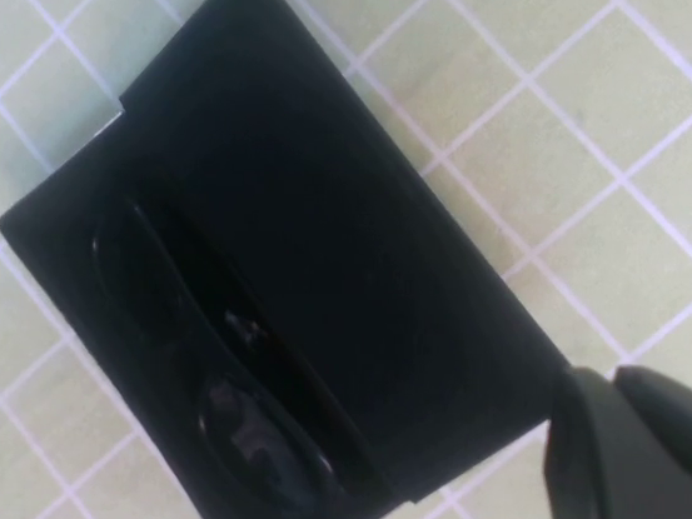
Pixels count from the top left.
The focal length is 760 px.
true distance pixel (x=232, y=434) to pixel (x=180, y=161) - 9.7 centimetres
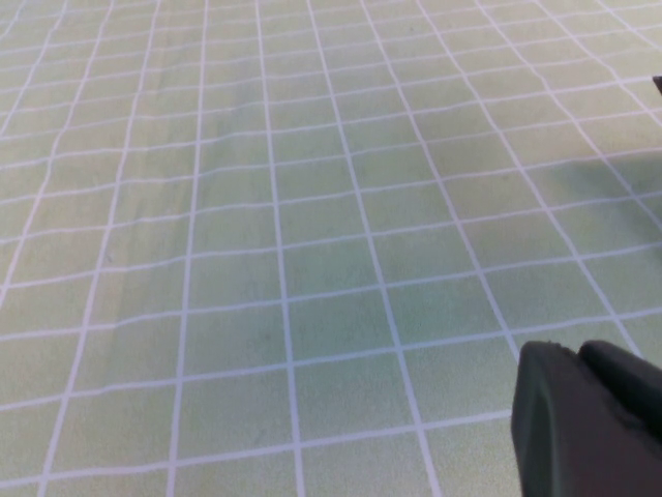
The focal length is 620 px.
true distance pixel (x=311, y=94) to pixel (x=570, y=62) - 18.6 centimetres
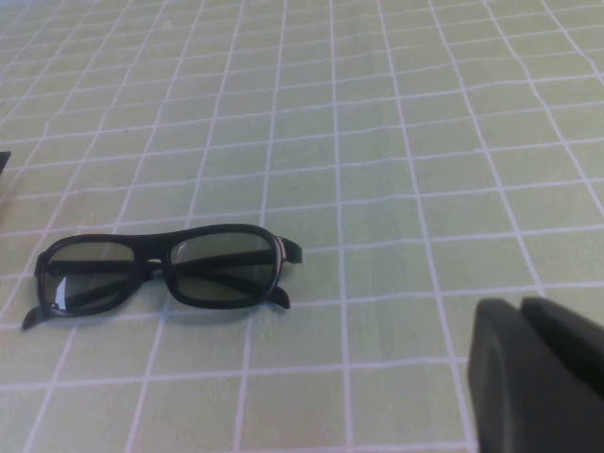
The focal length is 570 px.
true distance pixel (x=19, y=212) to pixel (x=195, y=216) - 13.5 centimetres
